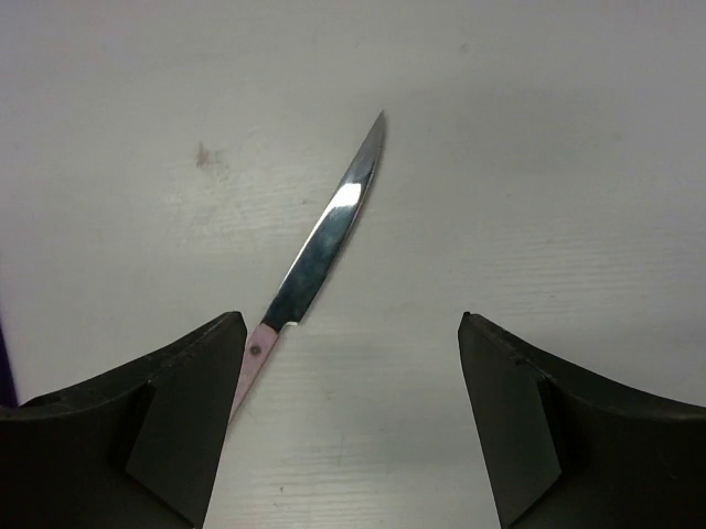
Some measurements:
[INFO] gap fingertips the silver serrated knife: 71 mm
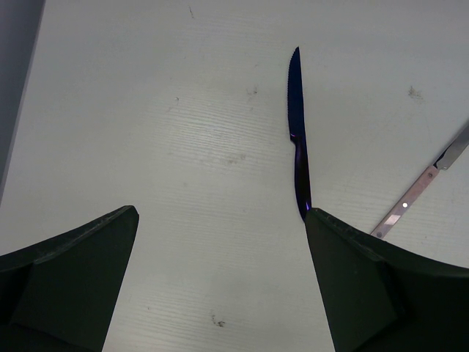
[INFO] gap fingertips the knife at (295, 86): 250 mm
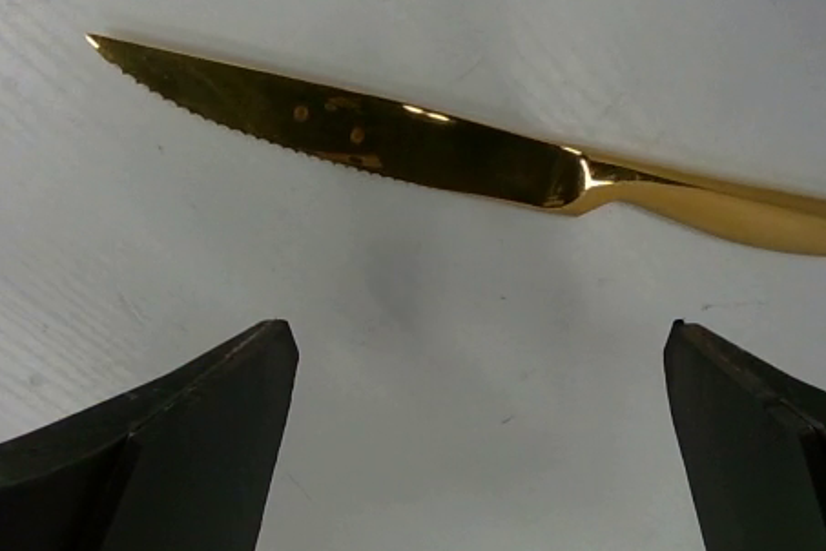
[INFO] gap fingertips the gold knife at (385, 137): 52 mm
